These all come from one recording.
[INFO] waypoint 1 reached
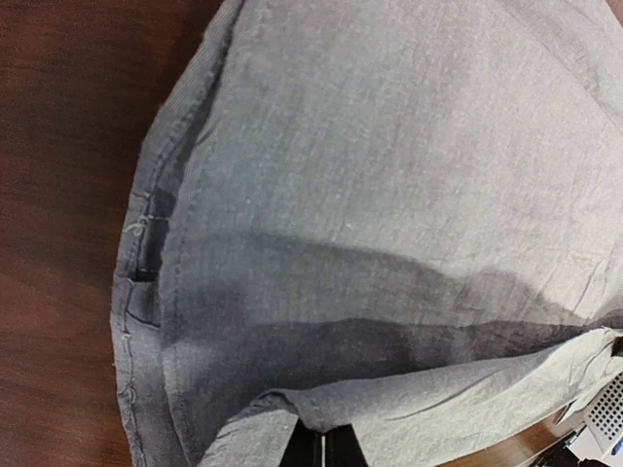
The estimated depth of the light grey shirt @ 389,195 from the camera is 11 centimetres.
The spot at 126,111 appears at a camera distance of 8 centimetres.
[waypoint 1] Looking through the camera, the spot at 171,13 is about 7 centimetres away.
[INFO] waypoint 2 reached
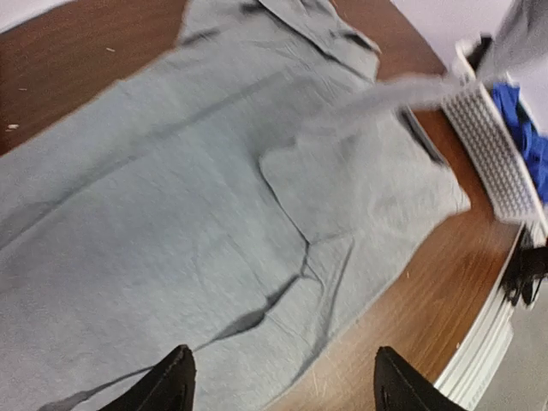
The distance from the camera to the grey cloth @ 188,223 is 24 centimetres.
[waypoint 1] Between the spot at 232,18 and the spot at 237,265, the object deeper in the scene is the spot at 237,265.
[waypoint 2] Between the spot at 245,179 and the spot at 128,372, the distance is 20 centimetres.
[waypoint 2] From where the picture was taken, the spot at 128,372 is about 19 centimetres away.
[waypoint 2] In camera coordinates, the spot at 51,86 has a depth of 22 centimetres.
